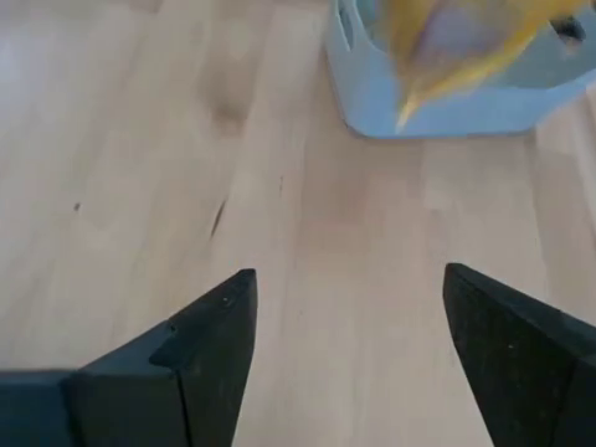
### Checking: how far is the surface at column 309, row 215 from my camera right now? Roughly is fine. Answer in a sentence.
Relative to the camera, the surface at column 309, row 215 sits at a depth of 28 cm.

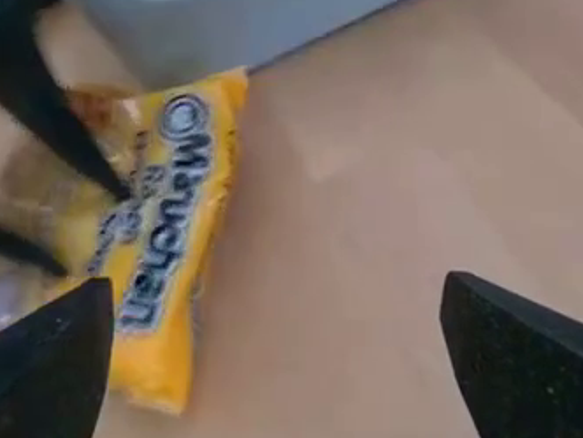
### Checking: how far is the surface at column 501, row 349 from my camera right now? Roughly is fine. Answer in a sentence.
Relative to the camera, the surface at column 501, row 349 sits at a depth of 9 cm.

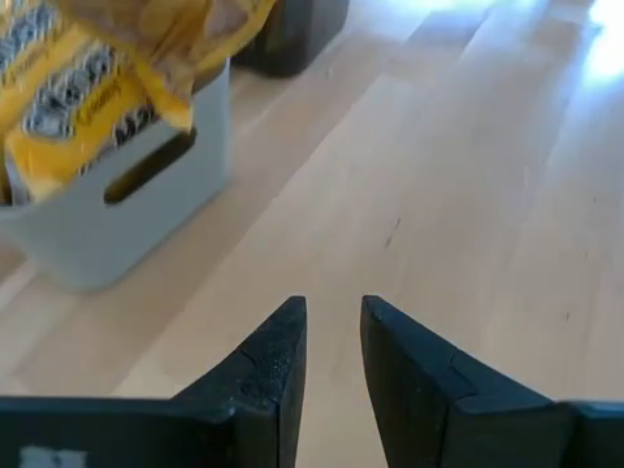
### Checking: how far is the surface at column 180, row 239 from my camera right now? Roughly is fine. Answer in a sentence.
Relative to the camera, the surface at column 180, row 239 sits at a depth of 24 cm.

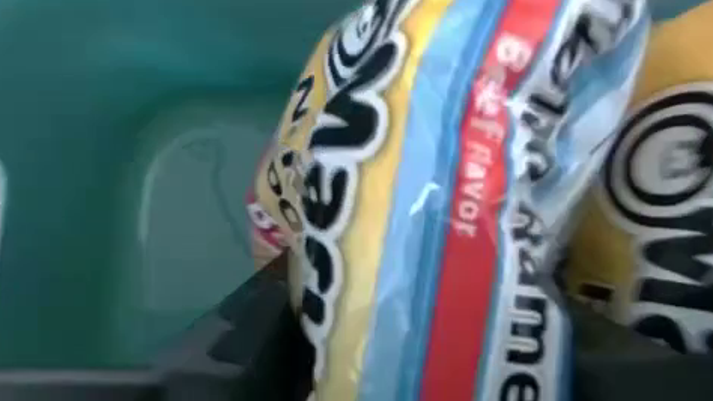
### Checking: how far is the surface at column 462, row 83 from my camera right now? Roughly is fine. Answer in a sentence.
Relative to the camera, the surface at column 462, row 83 sits at a depth of 7 cm.

